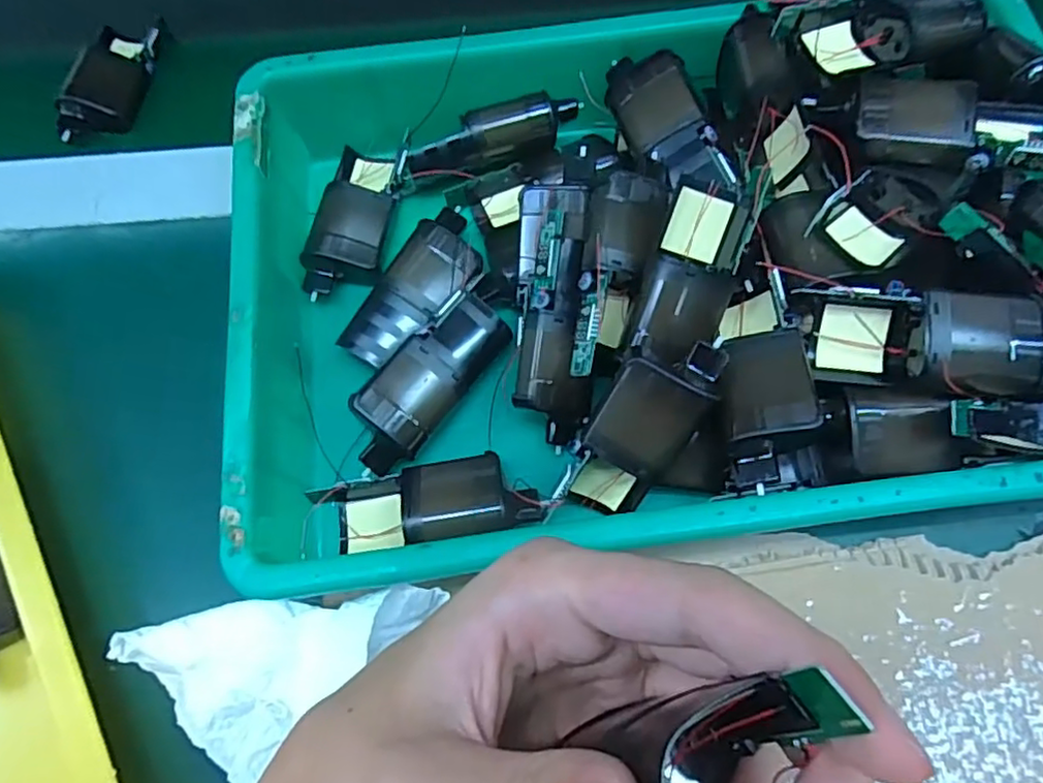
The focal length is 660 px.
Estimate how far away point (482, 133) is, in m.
0.326
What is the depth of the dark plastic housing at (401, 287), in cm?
31.8
